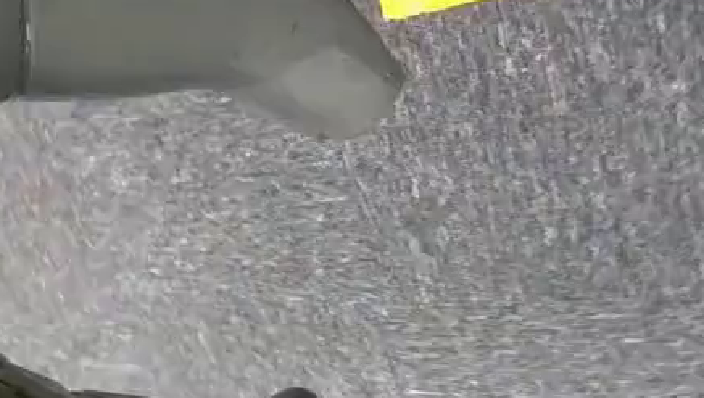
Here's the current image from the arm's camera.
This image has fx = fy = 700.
Operator: From the camera's viewpoint, is the point at x=422, y=84 closer in than the point at x=323, y=245?
Robot: yes
Operator: Roughly how far is the point at x=422, y=84 from the point at x=695, y=373 in the actual scene?
Robot: 400 mm or so.
Operator: What's the straight distance from the point at x=701, y=265 over to the point at x=149, y=107?
Robot: Around 689 mm, point to point.
Operator: Does the point at x=701, y=265 or the point at x=124, y=273 sit farther from the camera?
Robot: Probably the point at x=124, y=273.
Operator: Estimate depth: the point at x=57, y=152.
Robot: About 1069 mm from the camera.
